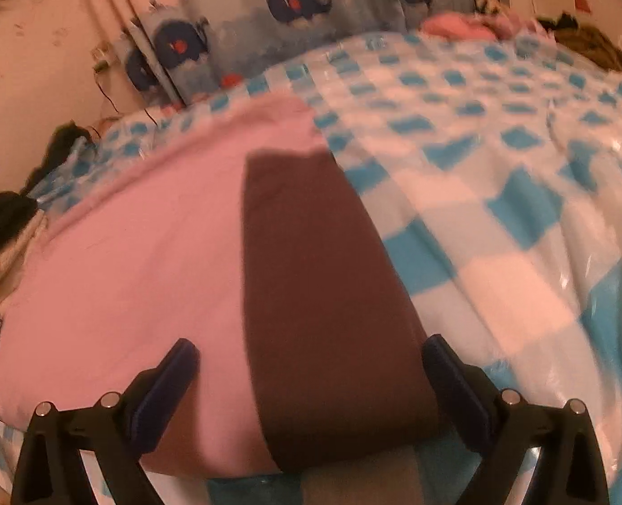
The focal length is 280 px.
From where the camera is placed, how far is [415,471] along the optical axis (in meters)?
0.089

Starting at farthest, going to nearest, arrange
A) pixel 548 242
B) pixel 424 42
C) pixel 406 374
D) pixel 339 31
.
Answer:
1. pixel 339 31
2. pixel 424 42
3. pixel 548 242
4. pixel 406 374

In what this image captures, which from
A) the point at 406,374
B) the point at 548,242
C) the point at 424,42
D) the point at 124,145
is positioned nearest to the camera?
the point at 406,374

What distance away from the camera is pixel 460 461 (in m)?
0.084

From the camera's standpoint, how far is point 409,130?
315mm

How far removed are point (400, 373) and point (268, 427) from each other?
0.180 ft

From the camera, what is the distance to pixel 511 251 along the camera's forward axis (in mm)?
143

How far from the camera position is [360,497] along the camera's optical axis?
88mm

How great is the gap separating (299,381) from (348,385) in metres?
0.019

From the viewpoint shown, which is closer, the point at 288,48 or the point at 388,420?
the point at 388,420

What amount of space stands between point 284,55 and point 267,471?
3.694ft

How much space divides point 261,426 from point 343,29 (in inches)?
45.37

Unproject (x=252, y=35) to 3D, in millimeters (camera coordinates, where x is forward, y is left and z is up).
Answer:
(767, 212, 799)

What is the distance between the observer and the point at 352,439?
87 millimetres

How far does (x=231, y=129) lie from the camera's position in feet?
0.820

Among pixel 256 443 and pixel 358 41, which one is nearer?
pixel 256 443

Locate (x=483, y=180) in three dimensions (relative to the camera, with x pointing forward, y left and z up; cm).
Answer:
(19.6, -14.5, 6.2)

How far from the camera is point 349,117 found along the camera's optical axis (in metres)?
0.398

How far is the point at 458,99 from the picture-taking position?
38.3 cm

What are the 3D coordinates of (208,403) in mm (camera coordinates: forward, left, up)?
(99, 44, -64)

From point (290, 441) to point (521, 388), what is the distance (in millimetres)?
107

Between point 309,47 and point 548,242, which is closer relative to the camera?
point 548,242

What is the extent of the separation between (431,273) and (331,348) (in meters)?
0.088
